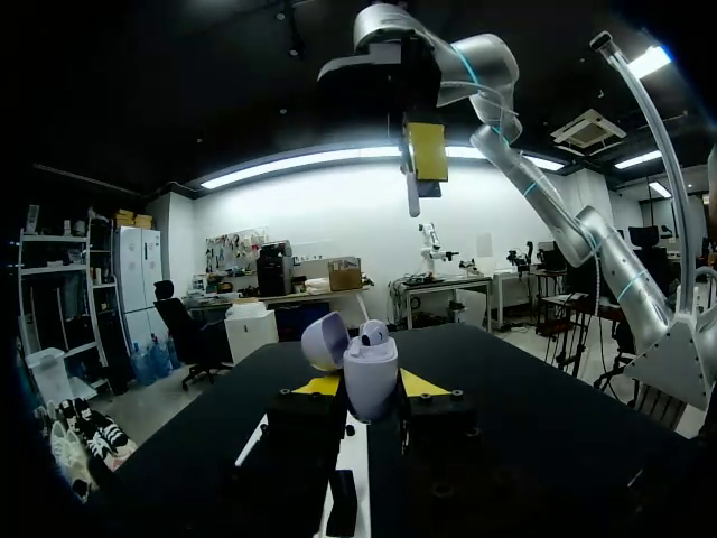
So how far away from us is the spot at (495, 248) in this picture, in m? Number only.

3.17

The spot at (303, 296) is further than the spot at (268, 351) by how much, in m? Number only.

1.89

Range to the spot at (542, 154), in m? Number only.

2.82

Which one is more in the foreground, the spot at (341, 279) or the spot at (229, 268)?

spot at (341, 279)

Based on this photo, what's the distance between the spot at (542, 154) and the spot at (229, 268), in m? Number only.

5.42

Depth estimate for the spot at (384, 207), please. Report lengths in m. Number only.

3.12

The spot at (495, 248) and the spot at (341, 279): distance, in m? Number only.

2.30

